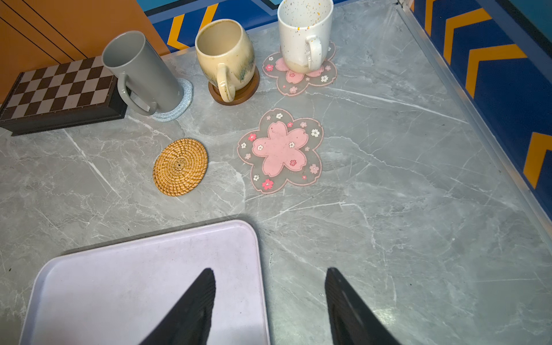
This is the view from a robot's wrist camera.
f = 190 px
### If the hand keeps moving straight where it points, how far until the fingertips are level with the speckled white cup seen at x=303, y=16 (millimeters)?
roughly 378mm

### From the jaws, how far left or right is the speckled white cup seen at x=303, y=16 (millimeters)?
59mm right

### Which horizontal and vertical shift centers the end effector on the grey cup seen at x=156, y=86 (millimeters)?
213mm left, 54mm up

### How far are the pincers' tips from the pink flower coaster seen at x=279, y=147 (millimeters)?
roughly 262mm

